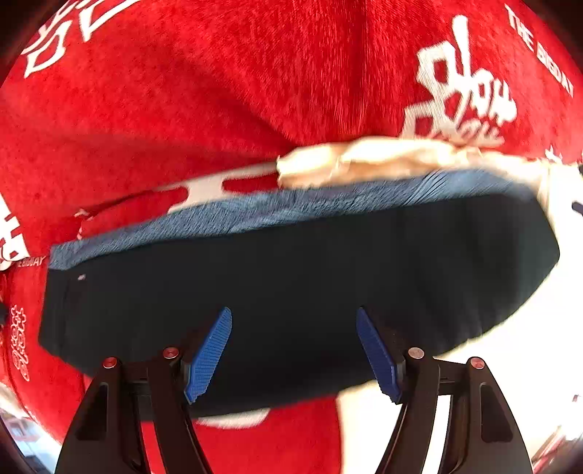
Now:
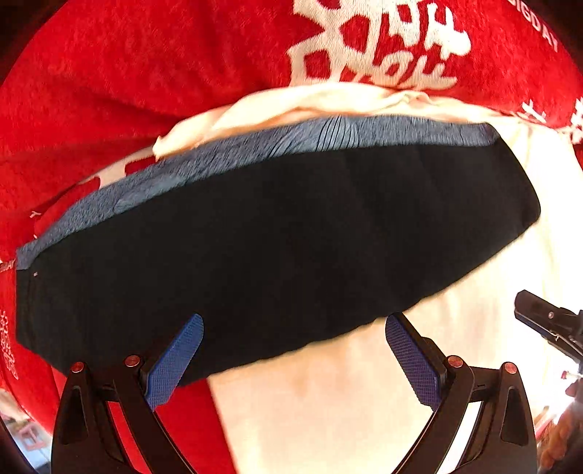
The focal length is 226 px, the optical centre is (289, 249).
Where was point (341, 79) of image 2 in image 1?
[433, 138]
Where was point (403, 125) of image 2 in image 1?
[474, 181]
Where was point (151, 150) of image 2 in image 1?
[261, 171]
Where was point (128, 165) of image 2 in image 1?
[227, 181]
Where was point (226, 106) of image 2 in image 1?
[344, 143]
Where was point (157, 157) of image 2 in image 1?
[275, 179]
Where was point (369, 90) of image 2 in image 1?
[449, 148]
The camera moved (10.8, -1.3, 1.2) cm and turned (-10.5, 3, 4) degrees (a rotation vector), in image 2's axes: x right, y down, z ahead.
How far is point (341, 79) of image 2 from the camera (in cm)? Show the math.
Match in image 1: (433, 138)
Lens distortion: too large to triangulate
Depth by eye ~ 19.2 cm
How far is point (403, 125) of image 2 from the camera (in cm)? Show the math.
Match in image 1: (474, 181)
Lens distortion: too large to triangulate
Depth by eye ~ 20.2 cm
